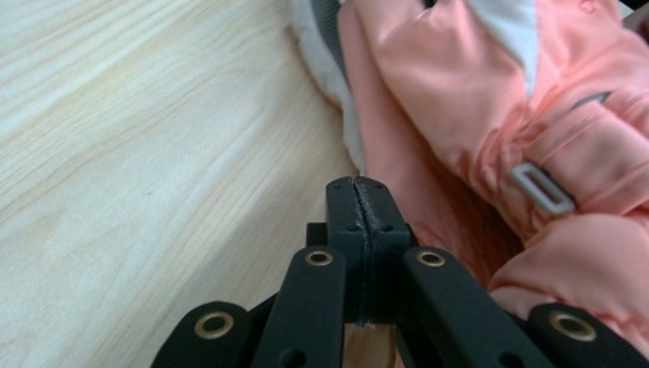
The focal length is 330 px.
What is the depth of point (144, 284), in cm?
11.0
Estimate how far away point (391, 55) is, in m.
0.140
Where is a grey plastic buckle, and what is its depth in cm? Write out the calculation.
Position in the image: (541, 187)
Edge pixels: (518, 166), (565, 212)
Size in pixels = sqrt((565 - 518)^2 + (212 - 166)^2) = 66 px
Real size: about 1.8 cm
Depth = focal length * real size / size in pixels = 330 * 1.8 / 66 = 9.0 cm
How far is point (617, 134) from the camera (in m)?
0.090
